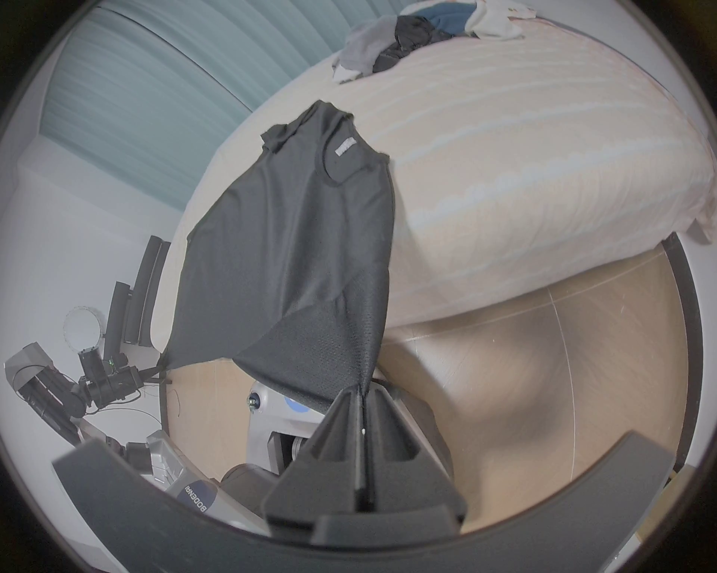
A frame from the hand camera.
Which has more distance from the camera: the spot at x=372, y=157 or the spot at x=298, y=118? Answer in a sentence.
That would be the spot at x=298, y=118.
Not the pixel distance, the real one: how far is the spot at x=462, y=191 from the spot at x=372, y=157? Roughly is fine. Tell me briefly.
Close to 113 mm.
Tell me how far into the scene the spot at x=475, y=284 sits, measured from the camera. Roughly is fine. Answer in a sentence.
I'd say 202 mm.
